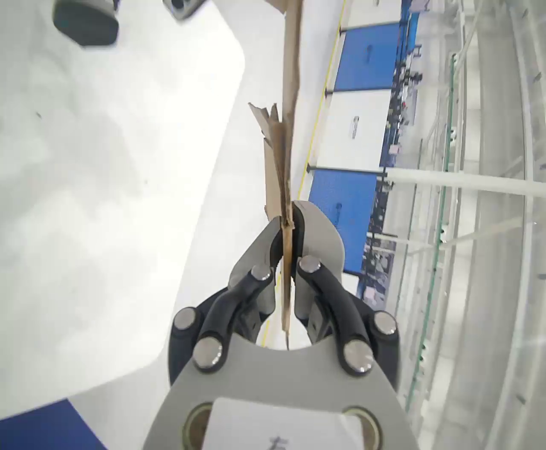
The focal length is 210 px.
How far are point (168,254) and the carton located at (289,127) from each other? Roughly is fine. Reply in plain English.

distance from point (168,254) to the carton located at (289,127) is roughly 23 inches

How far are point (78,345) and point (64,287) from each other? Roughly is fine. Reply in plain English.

distance from point (78,345) to point (64,287) is roughly 5 inches

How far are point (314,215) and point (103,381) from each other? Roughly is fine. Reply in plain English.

distance from point (314,215) to point (103,381) is roughly 26 inches

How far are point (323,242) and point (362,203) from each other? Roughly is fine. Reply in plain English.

distance from point (323,242) to point (362,203) is roughly 121 inches

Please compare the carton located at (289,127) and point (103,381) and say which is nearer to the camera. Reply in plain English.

Of the two, the carton located at (289,127) and point (103,381), the one nearest the camera is the carton located at (289,127).

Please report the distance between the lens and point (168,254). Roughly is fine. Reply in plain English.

The scene depth at point (168,254) is 22 inches.

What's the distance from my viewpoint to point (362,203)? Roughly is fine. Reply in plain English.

Seen from the camera, point (362,203) lies at a depth of 116 inches.

